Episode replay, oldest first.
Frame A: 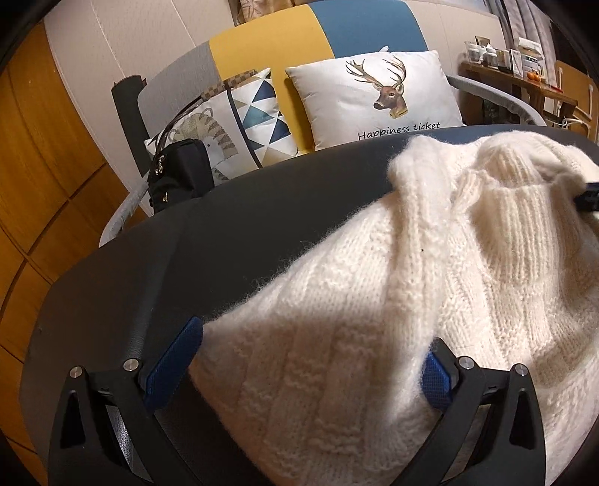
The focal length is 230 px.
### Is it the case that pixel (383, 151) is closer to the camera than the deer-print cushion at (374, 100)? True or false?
true

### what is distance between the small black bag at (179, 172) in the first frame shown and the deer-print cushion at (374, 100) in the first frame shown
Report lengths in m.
0.574

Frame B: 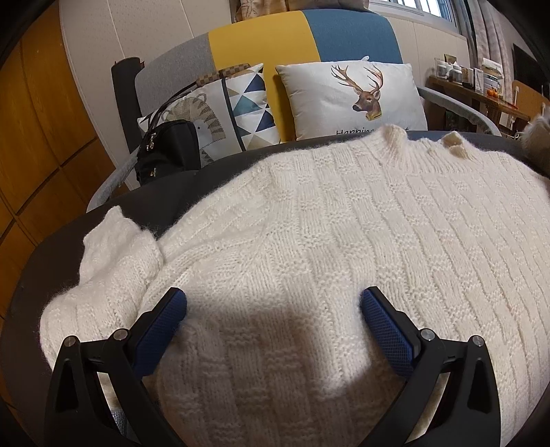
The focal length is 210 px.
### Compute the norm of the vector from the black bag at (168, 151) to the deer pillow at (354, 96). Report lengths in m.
0.592

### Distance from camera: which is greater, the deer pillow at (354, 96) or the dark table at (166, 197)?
deer pillow

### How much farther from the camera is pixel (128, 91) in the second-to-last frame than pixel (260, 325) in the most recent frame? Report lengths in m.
0.527

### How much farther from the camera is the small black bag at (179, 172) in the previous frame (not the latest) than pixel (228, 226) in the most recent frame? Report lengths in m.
0.396

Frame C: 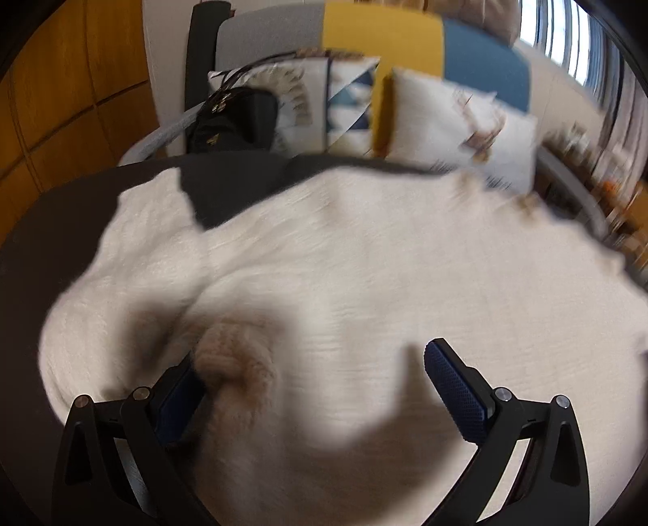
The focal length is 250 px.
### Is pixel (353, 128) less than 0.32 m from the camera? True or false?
false

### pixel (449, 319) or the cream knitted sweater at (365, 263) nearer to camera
pixel (449, 319)

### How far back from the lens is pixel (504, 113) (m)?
0.484

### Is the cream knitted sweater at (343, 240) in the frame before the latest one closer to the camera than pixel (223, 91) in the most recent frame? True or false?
true

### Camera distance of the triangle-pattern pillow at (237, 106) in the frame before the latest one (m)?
0.567

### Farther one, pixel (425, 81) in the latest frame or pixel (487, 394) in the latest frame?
pixel (425, 81) in the latest frame

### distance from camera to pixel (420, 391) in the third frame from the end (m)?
0.067

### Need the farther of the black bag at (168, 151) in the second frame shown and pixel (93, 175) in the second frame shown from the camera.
pixel (93, 175) in the second frame shown

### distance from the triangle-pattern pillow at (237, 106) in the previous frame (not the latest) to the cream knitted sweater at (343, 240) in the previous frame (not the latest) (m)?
0.602

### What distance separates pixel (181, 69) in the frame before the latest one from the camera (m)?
0.588

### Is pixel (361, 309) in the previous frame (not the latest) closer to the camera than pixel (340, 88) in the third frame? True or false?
true

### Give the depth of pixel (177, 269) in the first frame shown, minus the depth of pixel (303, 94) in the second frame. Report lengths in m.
-0.343

